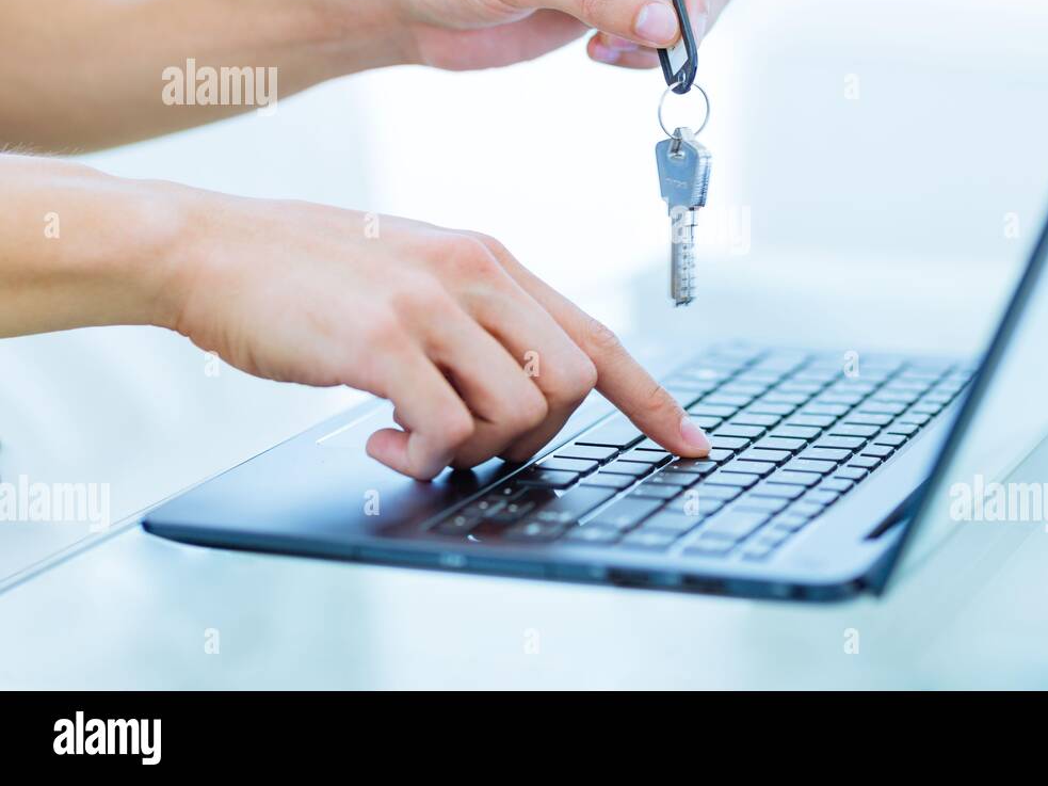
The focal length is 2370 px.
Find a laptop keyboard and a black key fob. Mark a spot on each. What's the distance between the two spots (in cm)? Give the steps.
Laptop keyboard: pixel (746, 467), depth ≈ 77.2 cm
Black key fob: pixel (684, 47), depth ≈ 89.1 cm
Difference in the image plane ≈ 14.9 cm
Depth difference = 89.1 - 77.2 = 11.9 cm
Total distance = sqrt(difference in the image plane^2 + depth difference^2) = sqrt(14.9^2 + 11.9^2) = 19.1 cm
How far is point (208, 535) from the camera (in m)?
0.73
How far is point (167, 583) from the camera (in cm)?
71.0
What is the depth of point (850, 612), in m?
0.68
